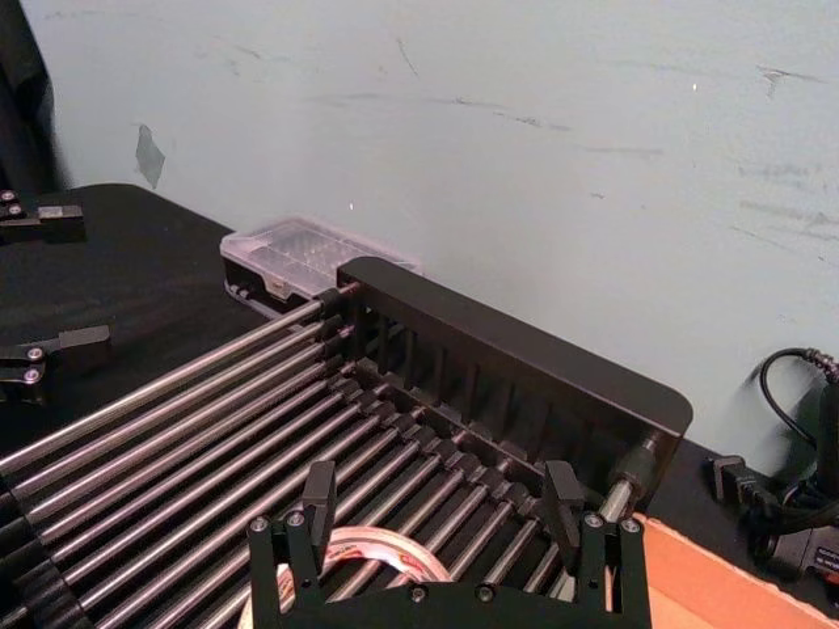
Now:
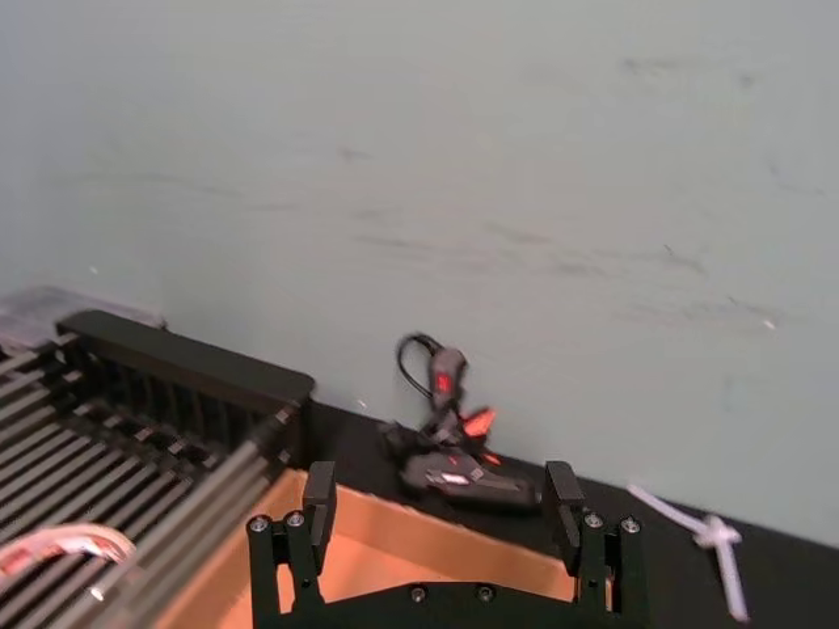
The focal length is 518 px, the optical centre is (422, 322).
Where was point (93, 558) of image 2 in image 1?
[390, 571]
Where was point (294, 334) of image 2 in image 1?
[596, 315]
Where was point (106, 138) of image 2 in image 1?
[401, 49]
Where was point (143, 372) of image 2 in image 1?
[437, 344]
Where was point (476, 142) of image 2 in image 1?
out of view
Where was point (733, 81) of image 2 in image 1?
out of view
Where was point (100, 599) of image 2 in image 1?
out of view
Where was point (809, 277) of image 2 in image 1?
out of view
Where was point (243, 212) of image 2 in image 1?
[568, 153]
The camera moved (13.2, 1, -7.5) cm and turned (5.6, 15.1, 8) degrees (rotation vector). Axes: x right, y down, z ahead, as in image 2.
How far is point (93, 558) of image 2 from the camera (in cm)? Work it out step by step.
Same point in image 1: (390, 571)
Lens distortion: small
With the camera's turn undone = (390, 571) rotated by (-5.6, -15.1, -8) degrees = (285, 662)
Shift in x = 285 - 93 = 192 px
Pixels from centre = 285 - 422 = -137 px
Depth = (focal length * move right - pixels from centre * move ahead) / shift = (518 * 13.2 - (-137) * (-7.5)) / 192 = (6837.6 - 1027.5) / 192 = 5810.1 / 192 = 30.3 cm
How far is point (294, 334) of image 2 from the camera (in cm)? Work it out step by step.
Same point in image 1: (596, 315)
Lens distortion: small
With the camera's turn undone = (596, 315) rotated by (-5.6, -15.1, -8) degrees = (455, 351)
Shift in x = 455 - 294 = 161 px
Pixels from centre = 455 - 422 = 33 px
Depth = (focal length * move right - pixels from centre * move ahead) / shift = (518 * 13.2 - 33 * (-7.5)) / 161 = (6837.6 - (-247.5)) / 161 = 7085.1 / 161 = 44.0 cm
